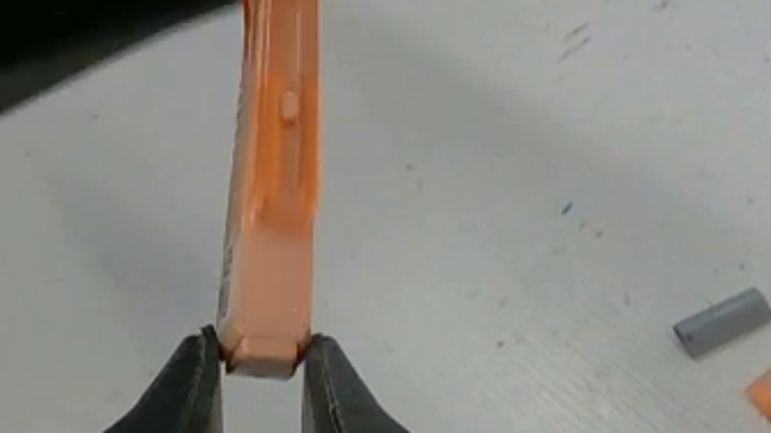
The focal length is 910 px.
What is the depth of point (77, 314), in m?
0.47
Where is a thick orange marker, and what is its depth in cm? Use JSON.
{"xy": [263, 325], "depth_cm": 13.2}
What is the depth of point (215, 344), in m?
0.14
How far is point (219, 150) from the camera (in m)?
0.48
